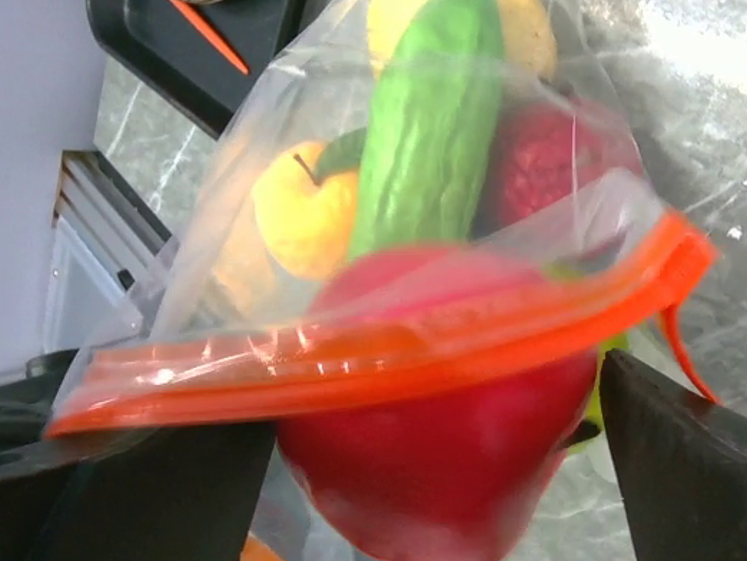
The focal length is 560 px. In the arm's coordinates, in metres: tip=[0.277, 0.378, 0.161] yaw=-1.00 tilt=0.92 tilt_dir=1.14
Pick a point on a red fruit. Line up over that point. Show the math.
Red fruit: pixel (434, 465)
Going straight down, the gripper lands at: (438, 360)
Offset right in the image ~ 0.021 m
Offset up in the image ~ -0.014 m
Image right, in the arm's axes = (cos(yaw), sin(yaw)) = (cos(-1.00), sin(-1.00)) = (0.540, -0.841)
Image up, in the arm's axes = (-sin(yaw), cos(yaw)) = (0.841, 0.540)
Move = offset right * image right + offset up * image up = 0.021 * (0.540, -0.841) + (-0.014) * (0.841, 0.540) = (0.000, -0.025) m
Goal = tip + move = (0.277, 0.378) + (0.000, -0.025) = (0.277, 0.353) m
Length of the move = sqrt(0.000**2 + (-0.025)**2) = 0.025 m
Lined up before moving (within 0.02 m)? 0.025 >= 0.02, so no
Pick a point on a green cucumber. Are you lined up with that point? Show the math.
Green cucumber: pixel (427, 122)
Going straight down, the gripper lands at: (438, 360)
Offset right in the image ~ -0.038 m
Offset up in the image ~ 0.069 m
Image right, in the arm's axes = (cos(yaw), sin(yaw)) = (cos(-1.00), sin(-1.00)) = (0.540, -0.841)
Image up, in the arm's axes = (-sin(yaw), cos(yaw)) = (0.841, 0.540)
Move = offset right * image right + offset up * image up = -0.038 * (0.540, -0.841) + 0.069 * (0.841, 0.540) = (0.038, 0.069) m
Goal = tip + move = (0.277, 0.378) + (0.038, 0.069) = (0.315, 0.447) m
Length of the move = sqrt(0.038**2 + 0.069**2) = 0.079 m
Lined up (within 0.02 m)? 0.079 >= 0.02, so no
